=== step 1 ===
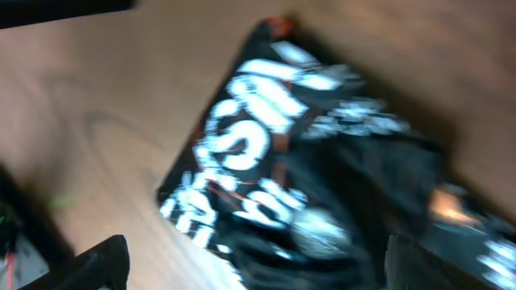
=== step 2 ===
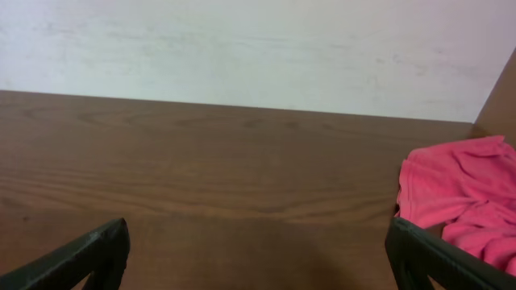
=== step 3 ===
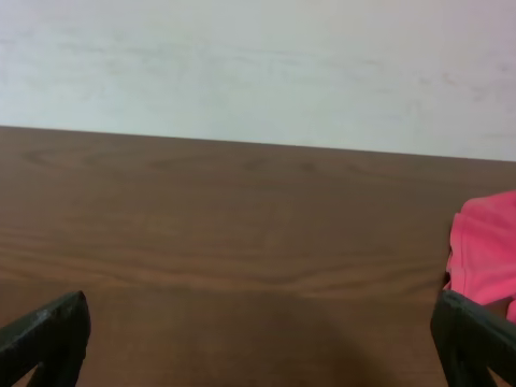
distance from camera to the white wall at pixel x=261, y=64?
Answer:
Roughly 0.551 m from the viewpoint.
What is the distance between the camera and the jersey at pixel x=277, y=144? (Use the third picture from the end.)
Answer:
0.195 m, roughly.
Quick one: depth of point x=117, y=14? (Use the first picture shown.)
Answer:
Close to 0.309 m.
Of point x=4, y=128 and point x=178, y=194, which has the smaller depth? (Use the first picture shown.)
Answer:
That would be point x=178, y=194.
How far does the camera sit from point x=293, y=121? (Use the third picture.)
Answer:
Approximately 0.599 m.
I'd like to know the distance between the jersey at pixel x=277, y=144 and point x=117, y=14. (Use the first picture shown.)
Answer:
0.238 m
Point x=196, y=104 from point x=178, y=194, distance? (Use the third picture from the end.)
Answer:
0.084 m
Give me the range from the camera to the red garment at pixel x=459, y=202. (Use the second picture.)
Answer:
The red garment at pixel x=459, y=202 sits about 0.344 m away.
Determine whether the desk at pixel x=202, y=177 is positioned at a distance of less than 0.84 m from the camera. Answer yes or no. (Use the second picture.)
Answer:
Yes
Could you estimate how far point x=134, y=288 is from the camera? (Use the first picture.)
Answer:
Point x=134, y=288 sits about 0.319 m away.
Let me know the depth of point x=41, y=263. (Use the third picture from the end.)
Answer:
About 0.349 m from the camera.
